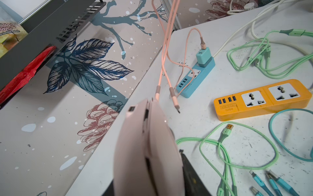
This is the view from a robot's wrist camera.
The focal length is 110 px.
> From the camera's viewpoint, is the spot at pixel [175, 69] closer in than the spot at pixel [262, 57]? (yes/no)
No
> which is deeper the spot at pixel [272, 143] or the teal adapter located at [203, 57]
teal adapter located at [203, 57]
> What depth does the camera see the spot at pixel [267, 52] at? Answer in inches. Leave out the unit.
12.0
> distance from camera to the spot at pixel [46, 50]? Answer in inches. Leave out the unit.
11.0
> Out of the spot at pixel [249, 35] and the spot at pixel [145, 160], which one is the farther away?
spot at pixel [249, 35]
